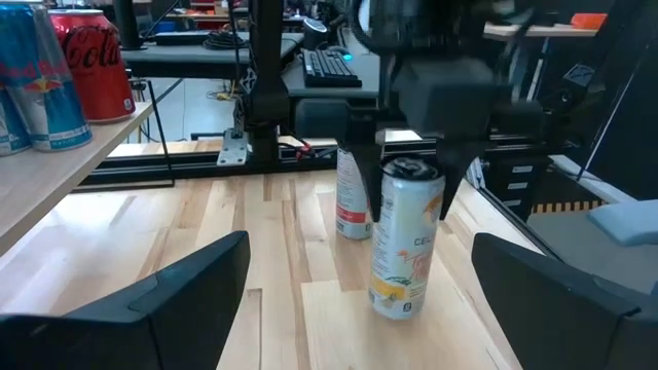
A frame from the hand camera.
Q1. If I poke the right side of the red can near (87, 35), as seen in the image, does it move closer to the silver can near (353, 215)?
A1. no

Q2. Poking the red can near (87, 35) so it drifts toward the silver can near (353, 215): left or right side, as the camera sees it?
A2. left

